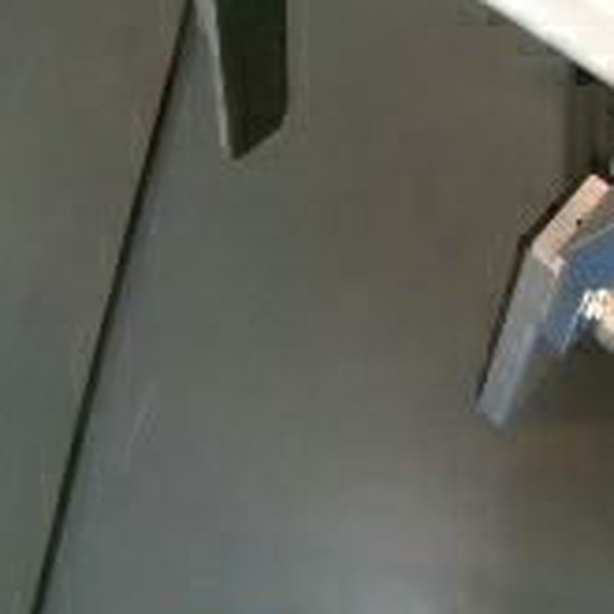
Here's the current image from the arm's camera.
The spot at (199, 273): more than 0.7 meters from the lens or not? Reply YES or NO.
NO.
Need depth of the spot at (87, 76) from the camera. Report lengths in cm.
30.4 centimeters or so.
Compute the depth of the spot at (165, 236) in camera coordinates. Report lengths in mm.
It's 300 millimeters away.
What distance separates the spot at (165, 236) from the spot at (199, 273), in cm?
roughly 2.8 centimeters
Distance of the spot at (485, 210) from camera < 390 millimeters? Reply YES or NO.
YES.
